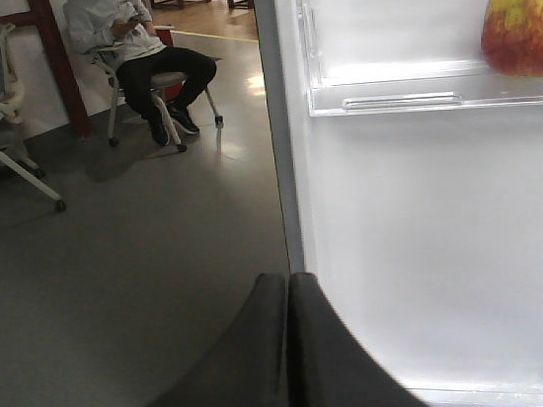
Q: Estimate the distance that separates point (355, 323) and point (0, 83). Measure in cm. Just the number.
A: 242.4
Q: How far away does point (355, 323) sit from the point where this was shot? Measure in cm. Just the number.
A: 51.3
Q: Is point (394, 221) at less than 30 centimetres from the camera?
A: Nope.
